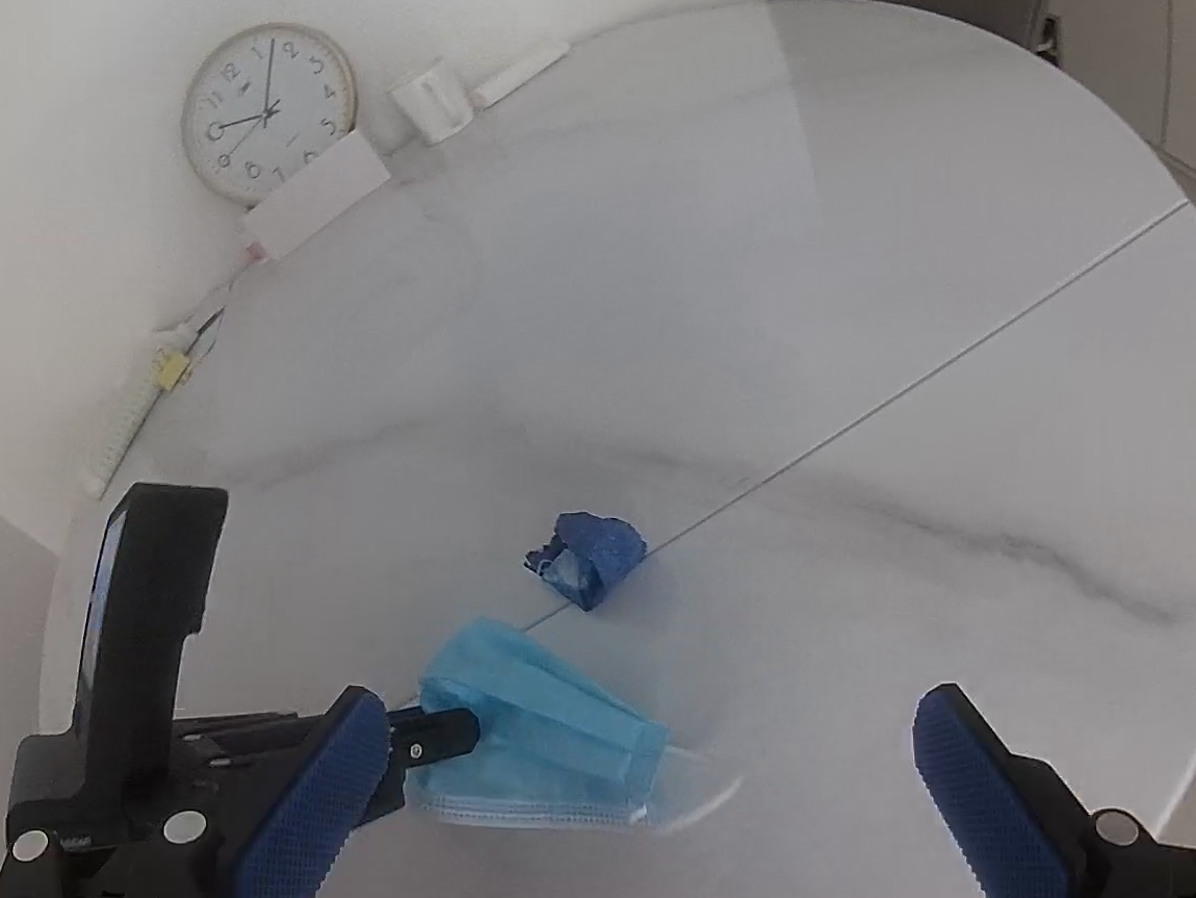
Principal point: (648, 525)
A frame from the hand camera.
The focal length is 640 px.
<question>Could you estimate the x, y, z coordinates of the wall clock relative to the camera? I'd like them in centimetres, and the axes are x right, y down, z forward.</question>
<answer>(-49.7, -52.1, 59.9)</answer>
<question>Taking the camera as the origin, where is the wrapper? Express it as x, y, z in centimetres along x right, y down, z forward.</question>
<answer>(-2.6, 1.8, 26.3)</answer>
<question>In the camera's frame, with x right, y down, z forward, what is the (x, y, z) position of the mask in centimetres?</question>
<answer>(-3.9, 7.8, 22.9)</answer>
